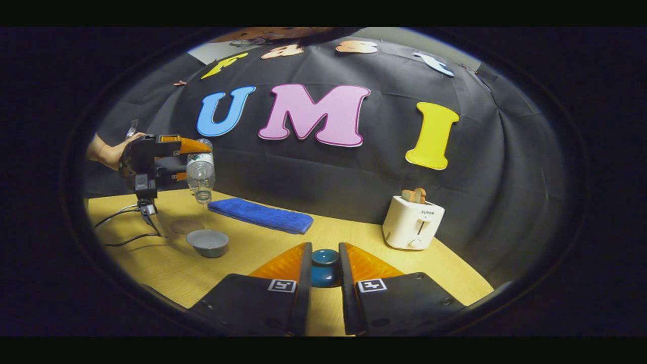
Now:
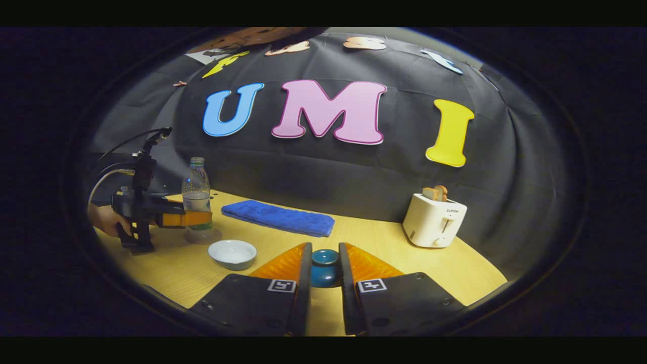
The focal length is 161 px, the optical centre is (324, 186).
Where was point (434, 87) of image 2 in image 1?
[420, 90]
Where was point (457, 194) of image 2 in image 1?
[438, 197]
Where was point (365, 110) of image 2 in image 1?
[346, 114]
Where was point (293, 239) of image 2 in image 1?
[270, 235]
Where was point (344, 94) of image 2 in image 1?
[328, 98]
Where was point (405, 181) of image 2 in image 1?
[384, 183]
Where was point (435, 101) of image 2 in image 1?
[419, 104]
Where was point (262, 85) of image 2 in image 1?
[254, 88]
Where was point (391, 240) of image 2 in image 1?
[367, 241]
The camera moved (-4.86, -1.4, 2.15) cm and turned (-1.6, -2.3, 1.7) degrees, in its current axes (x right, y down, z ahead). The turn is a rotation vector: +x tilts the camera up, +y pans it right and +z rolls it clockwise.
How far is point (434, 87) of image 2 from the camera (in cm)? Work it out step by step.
Same point in image 1: (420, 90)
Lens distortion: too large to triangulate
Depth ≈ 41.3 cm
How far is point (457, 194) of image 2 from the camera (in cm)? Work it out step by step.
Same point in image 1: (438, 197)
Lens distortion: too large to triangulate
Depth ≈ 47.6 cm
